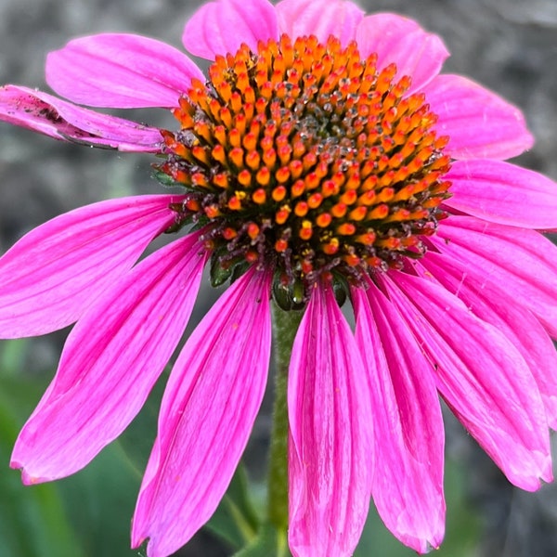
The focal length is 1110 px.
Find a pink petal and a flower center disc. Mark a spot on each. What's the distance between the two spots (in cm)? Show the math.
Pink petal: at (207, 416), depth ≈ 12.2 cm
Flower center disc: at (306, 163), depth ≈ 12.8 cm
Difference across the image ≈ 3.1 cm
Depth difference = 12.8 − 12.2 = 0.6 cm
Total distance = √(difference across the image² + depth difference²) = √(3.1² + 0.6²) = 3.2 cm
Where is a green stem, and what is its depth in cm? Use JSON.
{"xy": [280, 421], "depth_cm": 14.2}
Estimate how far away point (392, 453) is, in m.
0.125
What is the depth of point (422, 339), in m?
0.132
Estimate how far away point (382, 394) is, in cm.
12.8
